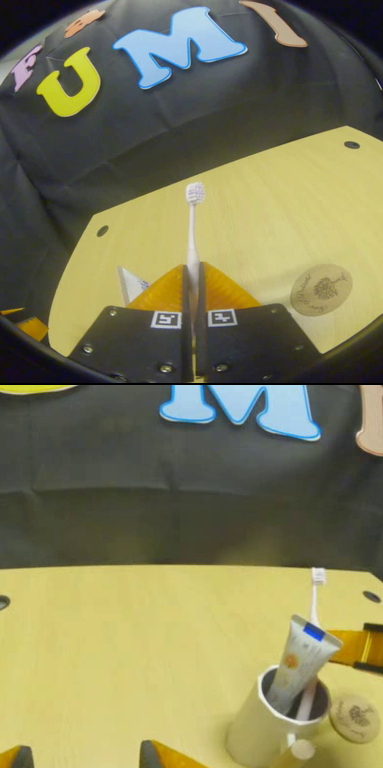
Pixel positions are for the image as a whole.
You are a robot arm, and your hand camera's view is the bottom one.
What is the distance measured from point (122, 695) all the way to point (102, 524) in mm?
537

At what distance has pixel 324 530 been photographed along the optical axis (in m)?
0.916

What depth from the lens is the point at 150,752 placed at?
4.90 inches

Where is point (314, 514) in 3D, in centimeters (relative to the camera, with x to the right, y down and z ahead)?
(38.4, -21.5, 88.3)

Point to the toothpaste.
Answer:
[300,661]

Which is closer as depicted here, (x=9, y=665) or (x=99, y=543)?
(x=9, y=665)

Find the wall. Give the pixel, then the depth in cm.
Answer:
[7, 485], 66.0 cm

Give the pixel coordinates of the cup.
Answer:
(258, 736)

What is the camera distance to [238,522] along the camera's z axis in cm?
85.0

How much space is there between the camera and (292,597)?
758 mm

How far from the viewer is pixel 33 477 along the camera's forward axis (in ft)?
2.217

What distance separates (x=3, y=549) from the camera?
2.389 feet

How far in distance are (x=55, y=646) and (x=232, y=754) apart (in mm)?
342

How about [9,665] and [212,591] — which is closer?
[9,665]

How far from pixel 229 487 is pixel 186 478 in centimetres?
11.6

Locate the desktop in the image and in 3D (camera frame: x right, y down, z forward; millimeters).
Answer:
(86, 653), at (-168, 142, 470)

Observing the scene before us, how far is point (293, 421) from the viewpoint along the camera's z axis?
29.33 inches

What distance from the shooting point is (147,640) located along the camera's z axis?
20.76 inches

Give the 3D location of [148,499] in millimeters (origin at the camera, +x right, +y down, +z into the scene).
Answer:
(-101, -227, 789)

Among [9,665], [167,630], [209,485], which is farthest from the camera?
[209,485]

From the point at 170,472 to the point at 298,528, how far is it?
40.7 cm
